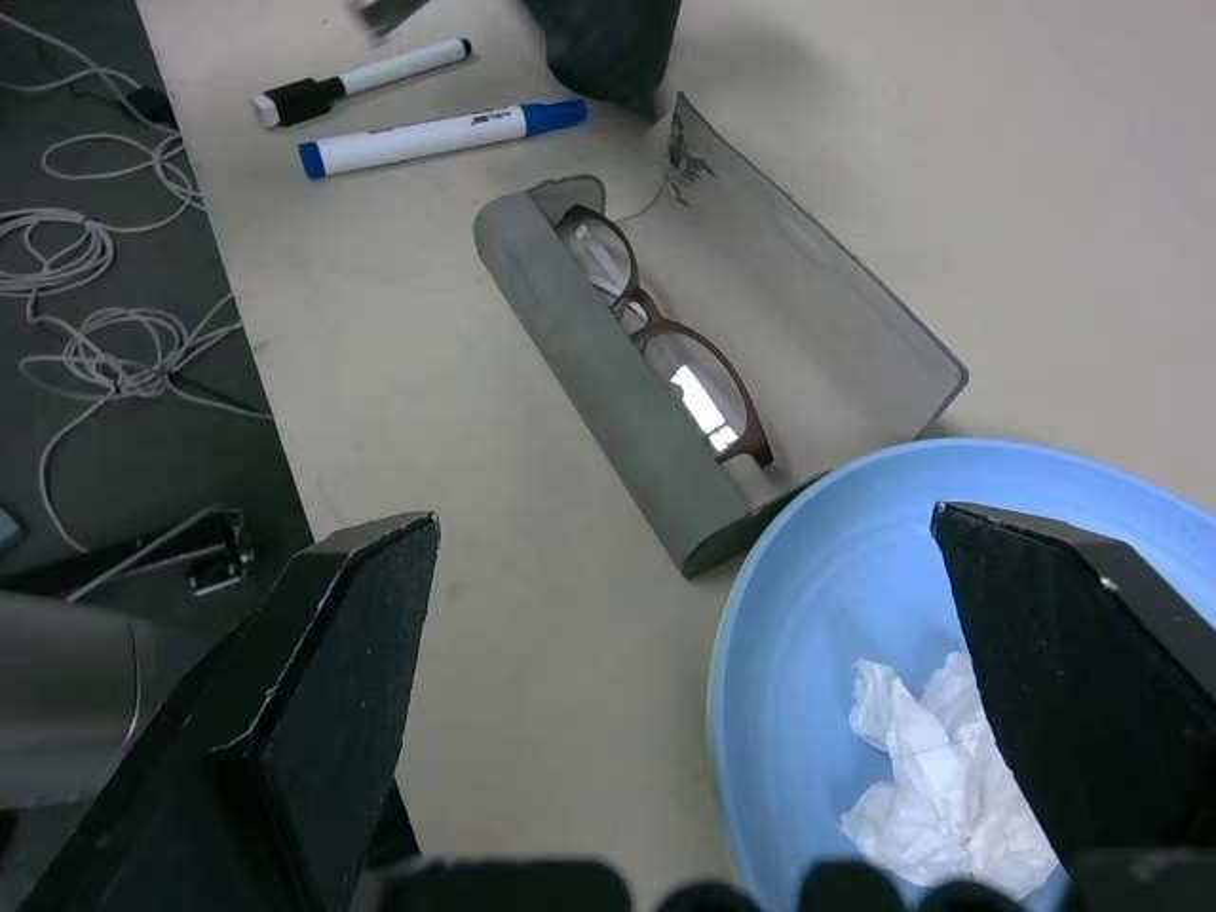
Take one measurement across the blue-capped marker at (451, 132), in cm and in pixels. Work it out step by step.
Actual size ≈ 12.2 cm
Edges: (303, 162), (586, 106)
Size in the image = √((586 − 303)² + (162 − 106)²) = 288 px
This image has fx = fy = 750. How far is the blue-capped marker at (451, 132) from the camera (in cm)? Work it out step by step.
Distance from the camera = focal length × actual size ÷ size in the image = 750 × 12.2 ÷ 288 = 31.8 cm
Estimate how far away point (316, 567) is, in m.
0.074
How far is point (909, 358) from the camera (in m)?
0.267
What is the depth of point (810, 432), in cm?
24.9
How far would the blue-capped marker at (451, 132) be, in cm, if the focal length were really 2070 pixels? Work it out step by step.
Distance from the camera = focal length × actual size ÷ size in the image = 2070 × 12.2 ÷ 288 = 87.7 cm
